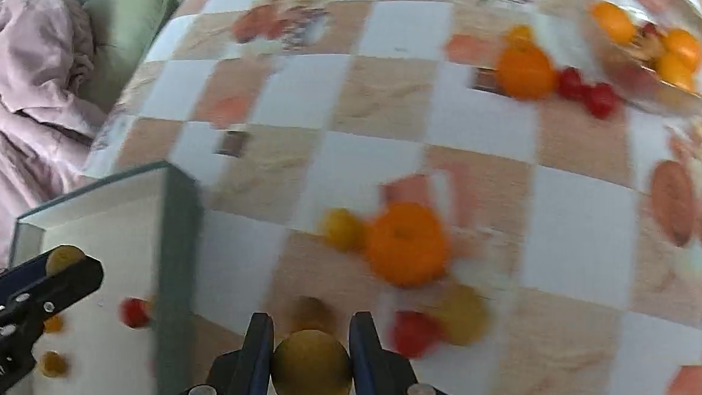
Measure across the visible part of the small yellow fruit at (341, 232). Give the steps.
Physical span: about 2.0 cm
Edges: (336, 249), (349, 211)
Apparent span = sqrt((349 - 336)^2 + (249 - 211)^2) = 40 px
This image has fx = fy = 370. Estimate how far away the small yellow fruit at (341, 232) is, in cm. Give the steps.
Depth = focal length * physical span / apparent span = 370 * 2.0 / 40 = 18.5 cm
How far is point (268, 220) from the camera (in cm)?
21.5
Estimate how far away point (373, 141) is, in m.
0.206
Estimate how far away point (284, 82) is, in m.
0.248
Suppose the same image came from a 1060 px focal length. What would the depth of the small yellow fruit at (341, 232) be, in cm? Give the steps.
Depth = focal length * physical span / apparent span = 1060 * 2.0 / 40 = 53.0 cm
